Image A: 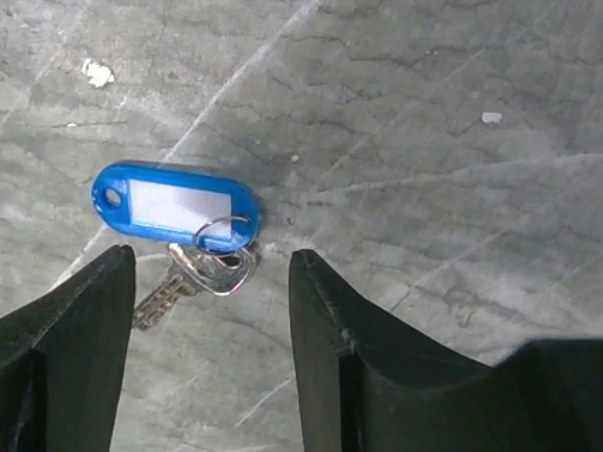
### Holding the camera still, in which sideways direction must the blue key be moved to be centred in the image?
Right.

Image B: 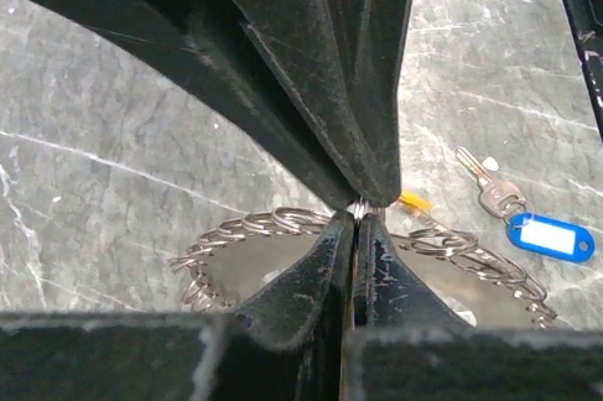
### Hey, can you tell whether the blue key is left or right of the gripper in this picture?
Right.

